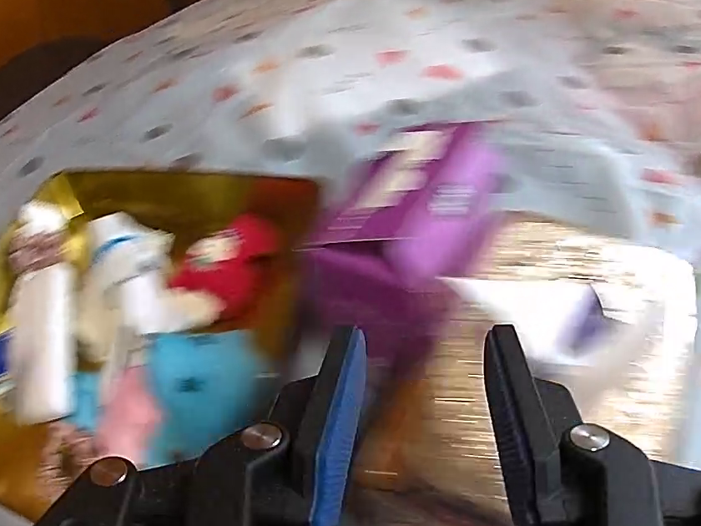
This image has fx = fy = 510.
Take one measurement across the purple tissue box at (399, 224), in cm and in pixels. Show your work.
Actual size ≈ 6.6 cm
Opposite edges: (349, 191), (465, 268)
Size in pixels = √((465 - 349)² + (268 - 191)²) = 139 px
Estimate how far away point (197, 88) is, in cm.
57.3
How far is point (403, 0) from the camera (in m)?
0.69
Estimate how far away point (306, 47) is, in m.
0.60
